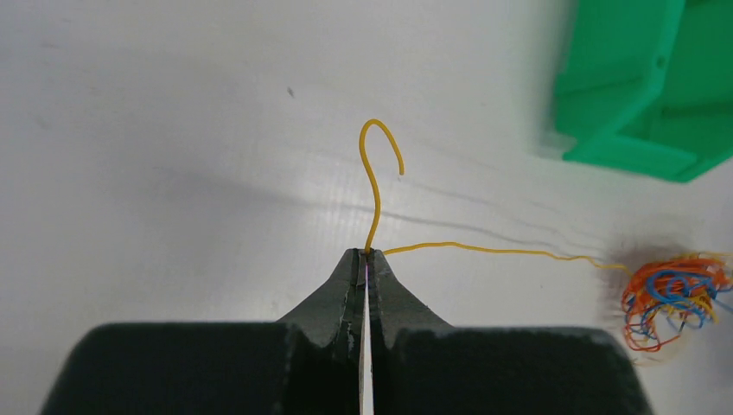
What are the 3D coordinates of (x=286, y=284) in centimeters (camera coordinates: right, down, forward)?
(-5.3, 4.7, 24.3)

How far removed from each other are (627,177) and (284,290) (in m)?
0.300

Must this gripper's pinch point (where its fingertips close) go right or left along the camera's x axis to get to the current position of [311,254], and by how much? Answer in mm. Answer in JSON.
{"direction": "left", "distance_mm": 36}

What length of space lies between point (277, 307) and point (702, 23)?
372mm

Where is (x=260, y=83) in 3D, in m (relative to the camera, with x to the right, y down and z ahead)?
(-0.065, -0.078, 0.224)

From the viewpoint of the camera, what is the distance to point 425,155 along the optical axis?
0.855ft

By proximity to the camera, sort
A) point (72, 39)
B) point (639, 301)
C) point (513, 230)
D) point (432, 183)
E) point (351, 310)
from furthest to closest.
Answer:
point (639, 301) > point (513, 230) > point (432, 183) > point (72, 39) > point (351, 310)

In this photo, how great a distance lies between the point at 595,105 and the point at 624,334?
229 mm

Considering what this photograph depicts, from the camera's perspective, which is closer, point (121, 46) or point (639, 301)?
point (121, 46)

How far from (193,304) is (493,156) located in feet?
0.750

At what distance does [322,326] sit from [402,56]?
217mm

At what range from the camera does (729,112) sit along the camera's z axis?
0.834ft

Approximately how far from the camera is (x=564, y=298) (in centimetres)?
31.4

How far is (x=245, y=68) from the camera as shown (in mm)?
221

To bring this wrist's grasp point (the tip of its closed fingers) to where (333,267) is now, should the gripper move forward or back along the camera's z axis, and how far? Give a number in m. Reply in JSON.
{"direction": "forward", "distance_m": 0.102}

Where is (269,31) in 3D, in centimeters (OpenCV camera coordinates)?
(-5.9, -10.9, 22.2)

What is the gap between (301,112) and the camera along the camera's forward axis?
9.16 inches

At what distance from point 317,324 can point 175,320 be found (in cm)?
19.1

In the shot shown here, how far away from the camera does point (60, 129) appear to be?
198 millimetres

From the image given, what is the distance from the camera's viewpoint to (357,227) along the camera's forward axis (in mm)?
252

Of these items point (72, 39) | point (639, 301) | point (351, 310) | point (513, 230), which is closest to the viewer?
point (351, 310)

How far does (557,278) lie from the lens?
30.9 cm

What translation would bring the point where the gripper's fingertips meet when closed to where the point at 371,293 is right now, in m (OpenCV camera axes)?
(0.002, 0.002, -0.054)

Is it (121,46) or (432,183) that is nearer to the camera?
(121,46)

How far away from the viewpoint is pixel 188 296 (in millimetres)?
226

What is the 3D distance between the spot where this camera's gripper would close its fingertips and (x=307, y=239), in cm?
10.2
